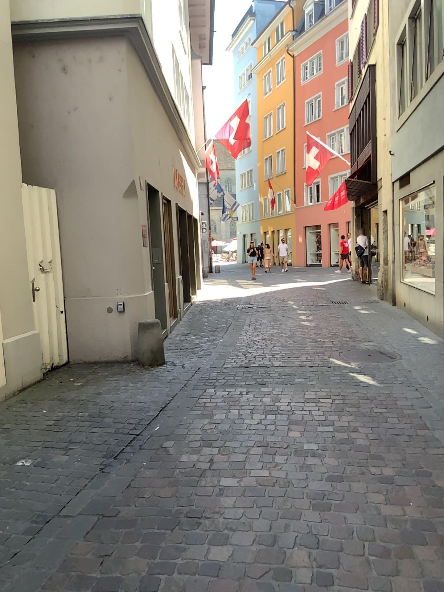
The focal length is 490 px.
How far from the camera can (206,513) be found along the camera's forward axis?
2.57m

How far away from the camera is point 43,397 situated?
185 inches

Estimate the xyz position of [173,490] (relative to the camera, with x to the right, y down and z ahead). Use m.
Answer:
(-0.28, 1.13, 2.84)

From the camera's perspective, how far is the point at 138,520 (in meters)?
2.55

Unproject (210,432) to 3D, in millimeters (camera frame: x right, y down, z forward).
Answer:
(-94, 1037, 3707)

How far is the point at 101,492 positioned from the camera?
2867mm

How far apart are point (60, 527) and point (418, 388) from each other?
3394mm

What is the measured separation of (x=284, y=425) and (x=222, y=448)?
0.62m

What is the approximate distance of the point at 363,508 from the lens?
2.56 m

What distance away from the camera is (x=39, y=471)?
10.4 feet

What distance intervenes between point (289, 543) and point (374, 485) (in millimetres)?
773

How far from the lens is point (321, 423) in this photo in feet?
12.5

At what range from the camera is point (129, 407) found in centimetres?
439

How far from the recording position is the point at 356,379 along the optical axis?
4953mm

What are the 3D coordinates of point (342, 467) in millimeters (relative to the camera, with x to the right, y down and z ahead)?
(737, 1068, 3053)
